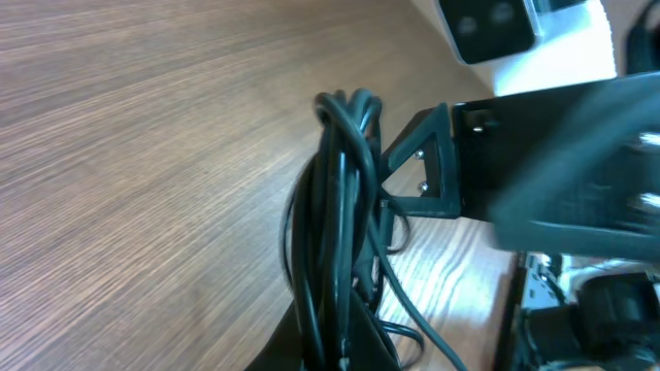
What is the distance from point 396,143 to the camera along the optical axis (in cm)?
17.1

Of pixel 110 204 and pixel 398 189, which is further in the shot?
pixel 398 189

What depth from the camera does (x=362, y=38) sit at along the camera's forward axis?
1.938ft

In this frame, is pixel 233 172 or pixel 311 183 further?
pixel 233 172

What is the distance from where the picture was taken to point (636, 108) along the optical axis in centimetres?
10.8

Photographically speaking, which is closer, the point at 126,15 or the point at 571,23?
the point at 571,23

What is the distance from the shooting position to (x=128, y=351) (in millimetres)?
231

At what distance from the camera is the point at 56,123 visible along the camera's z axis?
0.892 ft

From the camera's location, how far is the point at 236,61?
40.8 cm

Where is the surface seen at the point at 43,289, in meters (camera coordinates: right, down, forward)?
(-0.193, 0.069, 0.223)

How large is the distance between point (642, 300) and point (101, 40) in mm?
591

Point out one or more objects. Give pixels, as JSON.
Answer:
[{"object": "cables", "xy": [335, 237]}]

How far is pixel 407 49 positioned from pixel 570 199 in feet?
2.026

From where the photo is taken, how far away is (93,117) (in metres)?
0.290

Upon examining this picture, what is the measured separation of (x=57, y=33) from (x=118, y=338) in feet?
0.916

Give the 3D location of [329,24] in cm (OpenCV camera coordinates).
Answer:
(-0.2, -27.1, 55.6)

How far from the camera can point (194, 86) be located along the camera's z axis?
0.360 m

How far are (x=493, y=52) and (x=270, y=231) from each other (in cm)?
24.4
